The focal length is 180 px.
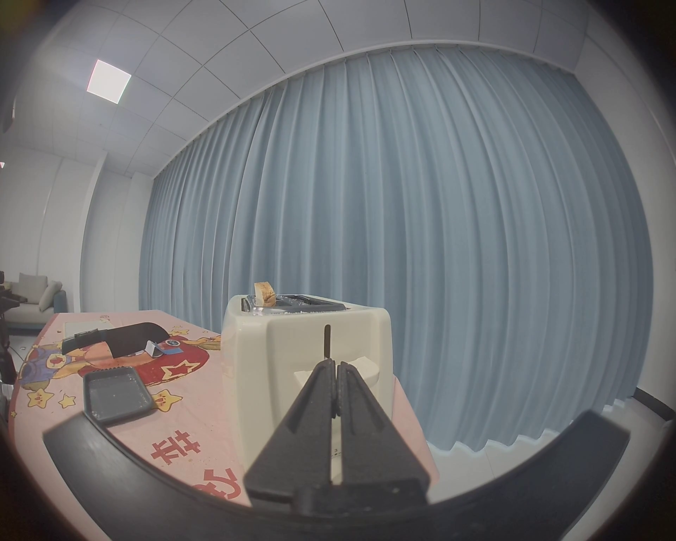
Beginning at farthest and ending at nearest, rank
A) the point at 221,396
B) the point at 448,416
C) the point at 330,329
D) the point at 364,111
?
the point at 364,111
the point at 448,416
the point at 221,396
the point at 330,329

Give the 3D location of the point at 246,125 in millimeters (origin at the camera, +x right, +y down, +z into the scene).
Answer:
(-851, -1347, 1322)

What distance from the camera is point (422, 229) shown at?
80.2cm

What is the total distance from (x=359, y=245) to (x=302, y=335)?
835 mm

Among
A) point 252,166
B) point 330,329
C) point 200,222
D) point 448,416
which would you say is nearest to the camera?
point 330,329

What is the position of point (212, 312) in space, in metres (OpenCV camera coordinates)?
(-0.976, 0.330, 1.237)

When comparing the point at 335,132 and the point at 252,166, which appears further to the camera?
the point at 252,166

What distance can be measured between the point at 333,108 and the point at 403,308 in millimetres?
1385

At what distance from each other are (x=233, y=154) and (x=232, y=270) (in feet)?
3.416

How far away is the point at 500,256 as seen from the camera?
2.204 feet

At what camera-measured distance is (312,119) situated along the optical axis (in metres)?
1.043

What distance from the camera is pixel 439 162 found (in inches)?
30.62

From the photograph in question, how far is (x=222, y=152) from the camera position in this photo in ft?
4.430

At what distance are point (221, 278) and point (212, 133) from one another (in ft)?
6.133

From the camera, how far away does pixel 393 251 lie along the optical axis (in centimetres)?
83.8

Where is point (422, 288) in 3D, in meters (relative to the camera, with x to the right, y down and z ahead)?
(0.388, 0.086, 0.797)

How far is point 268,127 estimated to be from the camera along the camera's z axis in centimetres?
120.8

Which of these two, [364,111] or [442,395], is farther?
[364,111]

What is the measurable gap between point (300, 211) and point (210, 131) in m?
2.074

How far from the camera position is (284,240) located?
1030 mm

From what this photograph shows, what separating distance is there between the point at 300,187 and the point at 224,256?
73.9 cm

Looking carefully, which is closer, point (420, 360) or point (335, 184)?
point (420, 360)

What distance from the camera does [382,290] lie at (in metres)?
0.833
